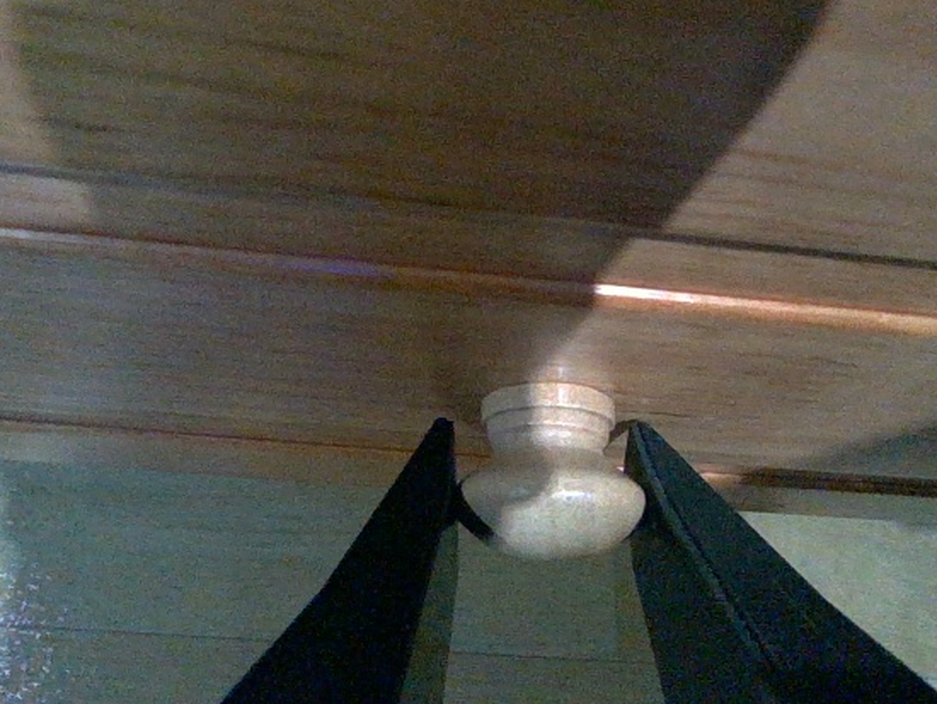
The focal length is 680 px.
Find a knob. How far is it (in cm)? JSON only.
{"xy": [549, 476], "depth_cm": 7.7}
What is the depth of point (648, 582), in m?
0.09
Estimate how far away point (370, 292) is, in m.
0.07
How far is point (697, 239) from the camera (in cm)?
6.3
